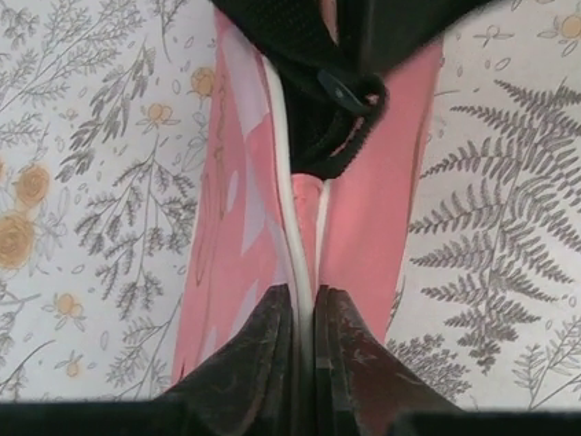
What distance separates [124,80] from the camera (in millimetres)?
407

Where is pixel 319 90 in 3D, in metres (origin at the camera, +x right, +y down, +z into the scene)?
(0.006, -0.028, 0.129)

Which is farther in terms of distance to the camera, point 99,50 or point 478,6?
point 99,50

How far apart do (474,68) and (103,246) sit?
0.255 metres

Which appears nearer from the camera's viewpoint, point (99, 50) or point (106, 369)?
point (106, 369)

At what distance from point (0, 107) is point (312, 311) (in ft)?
1.285

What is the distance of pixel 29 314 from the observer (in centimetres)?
40.0

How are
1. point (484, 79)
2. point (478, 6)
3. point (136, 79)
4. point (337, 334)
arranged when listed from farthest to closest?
point (136, 79)
point (484, 79)
point (478, 6)
point (337, 334)

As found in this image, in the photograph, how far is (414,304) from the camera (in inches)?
12.53

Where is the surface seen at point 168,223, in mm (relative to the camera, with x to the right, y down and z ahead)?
(-76, 4, 377)

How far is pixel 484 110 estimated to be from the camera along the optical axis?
323 millimetres

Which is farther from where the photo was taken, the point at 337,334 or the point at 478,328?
the point at 478,328

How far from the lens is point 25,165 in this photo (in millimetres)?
422

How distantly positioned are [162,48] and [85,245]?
140 mm

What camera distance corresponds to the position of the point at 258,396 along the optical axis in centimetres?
8.1

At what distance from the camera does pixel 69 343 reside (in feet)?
1.267

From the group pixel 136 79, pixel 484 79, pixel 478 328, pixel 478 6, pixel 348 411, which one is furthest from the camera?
pixel 136 79

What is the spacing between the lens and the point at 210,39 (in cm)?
39.0

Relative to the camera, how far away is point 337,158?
13.2 cm

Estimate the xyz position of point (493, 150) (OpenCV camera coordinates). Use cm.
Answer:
(11.1, -3.7, 31.8)

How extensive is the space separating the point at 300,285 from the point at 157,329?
0.857 ft

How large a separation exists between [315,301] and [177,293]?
0.825 ft

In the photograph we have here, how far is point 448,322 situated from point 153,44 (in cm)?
26.4
